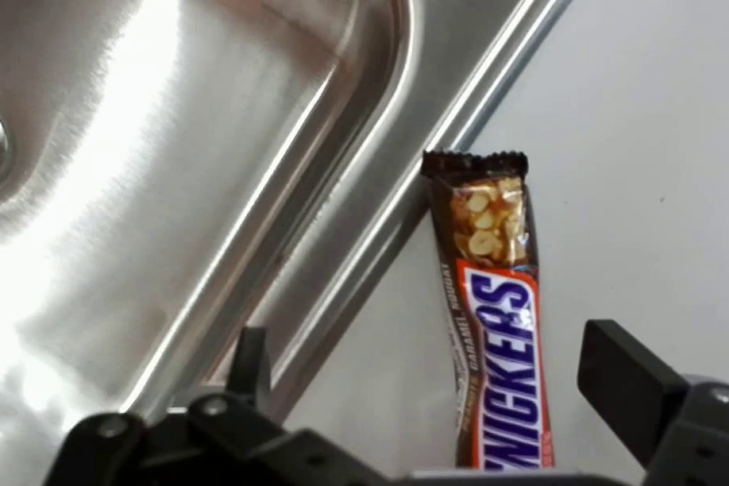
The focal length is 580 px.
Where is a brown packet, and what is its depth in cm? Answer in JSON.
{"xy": [481, 213], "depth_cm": 18.5}
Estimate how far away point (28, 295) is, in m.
0.357
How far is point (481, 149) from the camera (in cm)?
20.3
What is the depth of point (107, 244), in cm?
34.4
